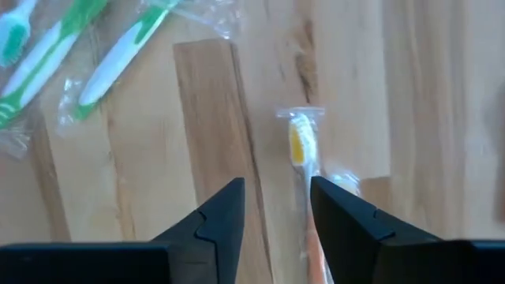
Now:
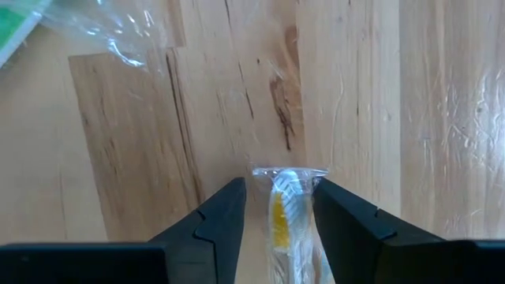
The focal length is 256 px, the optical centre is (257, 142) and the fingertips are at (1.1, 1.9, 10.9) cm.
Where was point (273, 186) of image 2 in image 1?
[292, 121]
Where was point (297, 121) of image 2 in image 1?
[313, 81]
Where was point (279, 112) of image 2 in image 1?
[301, 76]
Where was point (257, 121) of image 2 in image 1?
[286, 83]
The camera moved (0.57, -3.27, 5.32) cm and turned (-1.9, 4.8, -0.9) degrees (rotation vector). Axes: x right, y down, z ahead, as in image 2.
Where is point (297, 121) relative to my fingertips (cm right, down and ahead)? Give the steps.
Same point in image 1: (313, 81)
Lens distortion: small
With the camera's turn undone = (313, 81) rotated by (1.9, -4.8, 0.9) degrees = (292, 74)
Shift in y = 74 - 121 = -47 px
Pixels from centre = 74 - 142 = -68 px
Depth = (focal length * move down - pixels from centre * move ahead) / shift = (256 * (-3.27) - (-68) * 5.32) / (-47) = (-837.12 - (-361.76)) / (-47) = -475.36 / (-47) = 10.1 cm
Right of the camera = (x - centre x) * depth / focal length = (297 - 257) * 10.1 / 256 = 1.6 cm
Down from the camera = (y - centre y) * depth / focal length = (121 - 142) * 10.1 / 256 = -0.8 cm
Offset = (right, down, depth) - fingertips = (1.6, -0.8, 10.1) - (1.1, 1.9, 10.9) = (0.5, -2.7, -0.8) cm
Would the fingertips close on that exact spot? no
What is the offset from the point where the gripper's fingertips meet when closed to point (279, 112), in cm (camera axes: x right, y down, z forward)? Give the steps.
Same point in image 1: (301, 76)
Lens distortion: small
With the camera's turn undone = (301, 76) rotated by (1.9, -4.8, 0.9) degrees = (281, 68)
Shift in y = 68 - 112 = -44 px
Pixels from centre = 68 - 142 = -74 px
Depth = (focal length * move down - pixels from centre * move ahead) / shift = (256 * (-3.27) - (-74) * 5.32) / (-44) = (-837.12 - (-393.68)) / (-44) = -443.44 / (-44) = 10.1 cm
Right of the camera = (x - centre x) * depth / focal length = (279 - 257) * 10.1 / 256 = 0.9 cm
Down from the camera = (y - centre y) * depth / focal length = (112 - 142) * 10.1 / 256 = -1.2 cm
Offset = (right, down, depth) - fingertips = (0.9, -1.2, 10.1) - (1.1, 1.9, 10.9) = (-0.2, -3.1, -0.8) cm
Would the fingertips close on that exact spot? no
